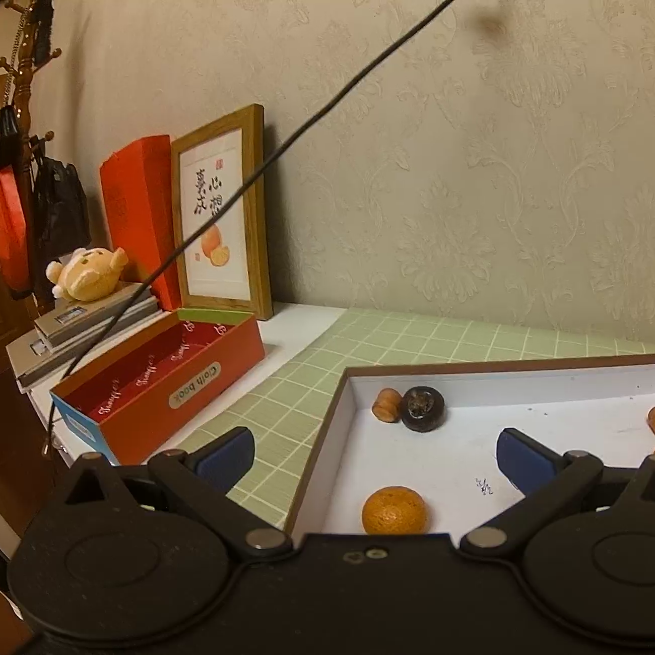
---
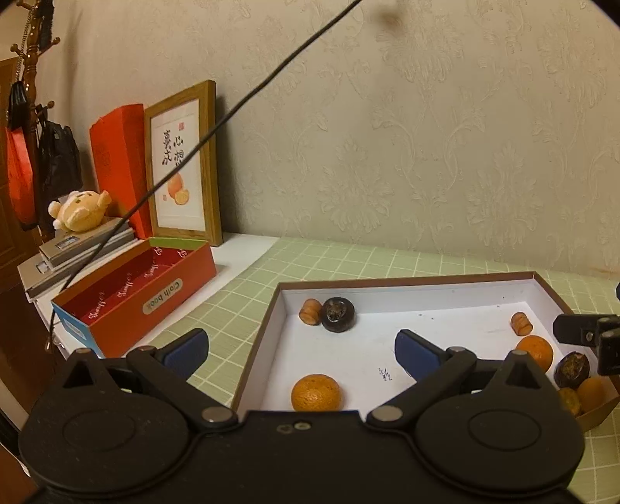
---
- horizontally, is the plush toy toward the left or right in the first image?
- Left
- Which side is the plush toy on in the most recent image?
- Left
